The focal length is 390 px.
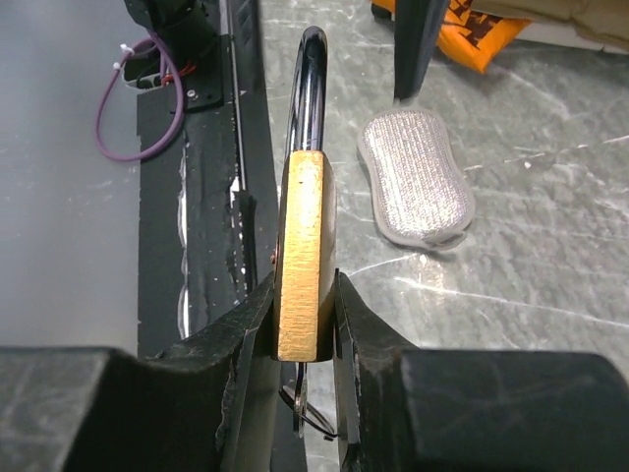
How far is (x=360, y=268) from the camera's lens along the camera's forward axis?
1.223 feet

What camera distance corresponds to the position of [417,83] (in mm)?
130

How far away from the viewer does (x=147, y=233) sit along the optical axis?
1.383 ft

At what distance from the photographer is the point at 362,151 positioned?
1.310 feet

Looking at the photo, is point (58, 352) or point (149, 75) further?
point (149, 75)

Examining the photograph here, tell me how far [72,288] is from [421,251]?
1.213ft

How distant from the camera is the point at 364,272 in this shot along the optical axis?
37.1 cm

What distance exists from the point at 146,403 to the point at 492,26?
460 millimetres

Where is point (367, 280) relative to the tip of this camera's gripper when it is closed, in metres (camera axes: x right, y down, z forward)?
(0.048, 0.026, 0.218)

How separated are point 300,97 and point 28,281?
45.8 cm

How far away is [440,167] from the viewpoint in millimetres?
377

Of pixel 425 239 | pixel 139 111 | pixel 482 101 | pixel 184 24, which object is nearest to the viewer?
pixel 425 239

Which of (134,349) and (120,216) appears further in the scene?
(120,216)

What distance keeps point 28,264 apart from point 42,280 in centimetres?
3.2

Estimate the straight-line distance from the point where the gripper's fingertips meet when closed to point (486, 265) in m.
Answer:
0.258

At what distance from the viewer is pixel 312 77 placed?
115 mm

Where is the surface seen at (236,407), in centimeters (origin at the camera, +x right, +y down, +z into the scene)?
(-1.7, 3.4, 7.4)

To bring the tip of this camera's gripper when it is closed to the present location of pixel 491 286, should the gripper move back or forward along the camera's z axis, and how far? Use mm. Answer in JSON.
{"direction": "forward", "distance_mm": 198}

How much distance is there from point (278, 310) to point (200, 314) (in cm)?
31.2

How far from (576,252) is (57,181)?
1.881 feet

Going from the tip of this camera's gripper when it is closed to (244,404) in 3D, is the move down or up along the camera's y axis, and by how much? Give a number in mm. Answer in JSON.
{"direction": "down", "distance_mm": 17}

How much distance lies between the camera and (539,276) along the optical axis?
1.125 ft

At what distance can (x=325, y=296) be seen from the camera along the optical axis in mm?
99

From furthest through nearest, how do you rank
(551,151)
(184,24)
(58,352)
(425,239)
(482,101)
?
(184,24) > (482,101) > (551,151) > (425,239) > (58,352)

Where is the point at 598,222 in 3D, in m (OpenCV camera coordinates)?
(0.253, -0.010, 0.351)

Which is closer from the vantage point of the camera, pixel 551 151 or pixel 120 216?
pixel 551 151

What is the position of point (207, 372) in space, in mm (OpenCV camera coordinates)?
(-17, 21, 58)
